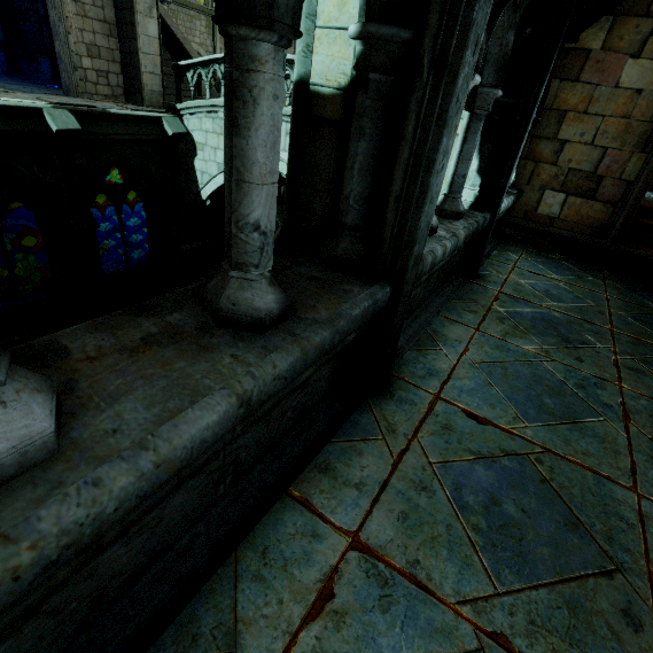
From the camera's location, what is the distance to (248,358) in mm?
1453

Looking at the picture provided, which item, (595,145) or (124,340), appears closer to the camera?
(124,340)

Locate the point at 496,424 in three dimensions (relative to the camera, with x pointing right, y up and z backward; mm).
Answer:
(1272, -721, -2722)

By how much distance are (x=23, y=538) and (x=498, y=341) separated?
3.84 m

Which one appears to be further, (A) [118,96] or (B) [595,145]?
(A) [118,96]

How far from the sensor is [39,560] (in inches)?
34.3

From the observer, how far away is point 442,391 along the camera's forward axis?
2.96 metres

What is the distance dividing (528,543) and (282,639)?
134 centimetres

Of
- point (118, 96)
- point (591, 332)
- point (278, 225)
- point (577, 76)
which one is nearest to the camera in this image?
point (591, 332)

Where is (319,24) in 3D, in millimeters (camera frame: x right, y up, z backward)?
(-35, 1656, -1955)

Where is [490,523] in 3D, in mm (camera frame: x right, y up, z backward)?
(914, -1090, -2044)

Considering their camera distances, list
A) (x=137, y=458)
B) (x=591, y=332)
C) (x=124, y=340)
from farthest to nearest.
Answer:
(x=591, y=332), (x=124, y=340), (x=137, y=458)

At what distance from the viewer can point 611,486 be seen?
2366 millimetres

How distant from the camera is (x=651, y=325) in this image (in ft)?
15.3

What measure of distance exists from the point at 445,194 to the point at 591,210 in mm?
4771

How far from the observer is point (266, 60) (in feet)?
3.78

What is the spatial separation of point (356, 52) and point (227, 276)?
1358mm

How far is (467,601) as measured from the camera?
1707 millimetres

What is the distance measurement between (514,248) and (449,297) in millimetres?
3432

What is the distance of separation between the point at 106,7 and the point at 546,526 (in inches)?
655

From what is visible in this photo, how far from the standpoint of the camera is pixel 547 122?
6.63 meters

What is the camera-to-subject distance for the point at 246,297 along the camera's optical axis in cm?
156

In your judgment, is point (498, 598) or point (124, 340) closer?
point (124, 340)
